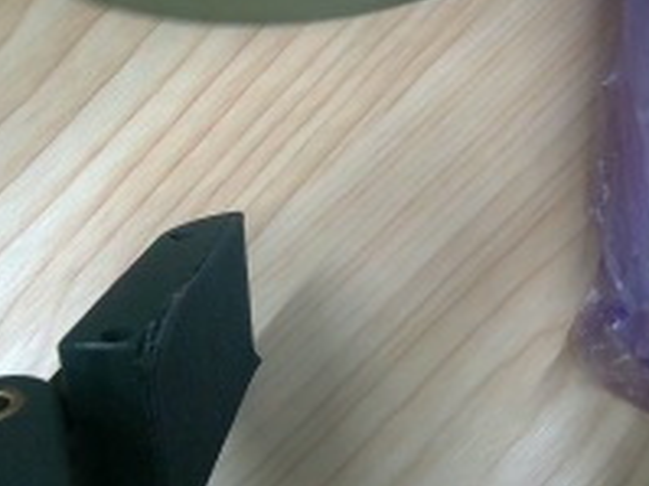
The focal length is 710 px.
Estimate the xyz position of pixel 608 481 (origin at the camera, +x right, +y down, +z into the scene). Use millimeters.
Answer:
(40, 34, 95)

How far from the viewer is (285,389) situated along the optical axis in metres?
0.106

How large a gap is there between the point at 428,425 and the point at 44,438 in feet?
0.181

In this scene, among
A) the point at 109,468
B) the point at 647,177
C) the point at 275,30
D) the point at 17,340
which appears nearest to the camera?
the point at 109,468

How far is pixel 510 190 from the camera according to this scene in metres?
0.117

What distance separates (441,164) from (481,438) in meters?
0.047

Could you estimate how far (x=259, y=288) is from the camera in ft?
0.374

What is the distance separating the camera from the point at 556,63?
12.8cm

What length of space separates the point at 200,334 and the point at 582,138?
2.99 inches

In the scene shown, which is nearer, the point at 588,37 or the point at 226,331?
the point at 226,331

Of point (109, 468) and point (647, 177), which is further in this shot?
point (647, 177)

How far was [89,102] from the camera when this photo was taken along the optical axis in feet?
0.440

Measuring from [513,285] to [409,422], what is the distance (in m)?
0.027

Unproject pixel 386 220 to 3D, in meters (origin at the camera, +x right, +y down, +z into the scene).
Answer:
(0.011, -0.004, 0.117)

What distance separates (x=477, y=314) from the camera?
108 mm

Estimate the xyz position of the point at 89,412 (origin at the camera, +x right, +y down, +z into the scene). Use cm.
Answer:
(-2.2, 1.6, 7.0)

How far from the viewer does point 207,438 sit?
8.2cm

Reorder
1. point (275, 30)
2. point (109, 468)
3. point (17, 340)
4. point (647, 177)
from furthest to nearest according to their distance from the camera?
point (275, 30)
point (17, 340)
point (647, 177)
point (109, 468)

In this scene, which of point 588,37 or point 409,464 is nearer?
point 409,464

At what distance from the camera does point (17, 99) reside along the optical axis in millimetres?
136

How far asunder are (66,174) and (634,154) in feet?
0.305

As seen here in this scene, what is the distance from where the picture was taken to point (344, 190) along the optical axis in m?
0.120
